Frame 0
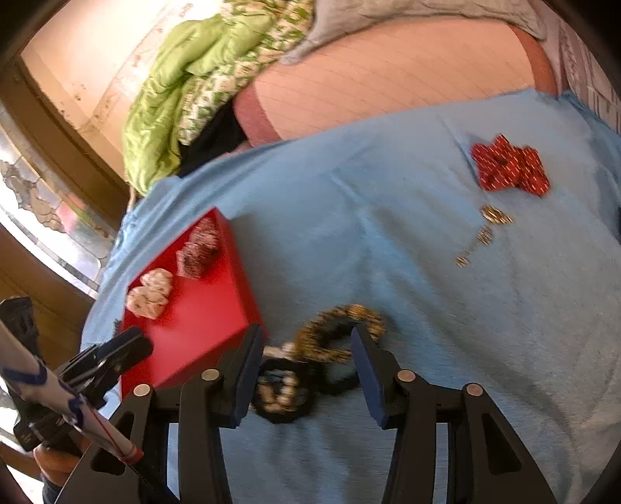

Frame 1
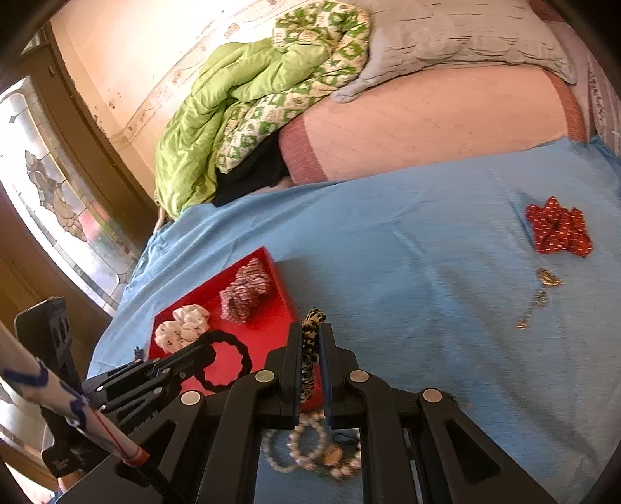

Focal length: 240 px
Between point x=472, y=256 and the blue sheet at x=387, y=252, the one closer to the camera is point x=472, y=256.
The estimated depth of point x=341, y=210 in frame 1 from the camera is 39.5 centimetres.
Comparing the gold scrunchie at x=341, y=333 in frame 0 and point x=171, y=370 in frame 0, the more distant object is point x=171, y=370 in frame 0.
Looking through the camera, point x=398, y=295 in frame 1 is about 23.4 centimetres away.
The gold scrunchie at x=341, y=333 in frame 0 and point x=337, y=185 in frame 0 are 19.4 centimetres apart.
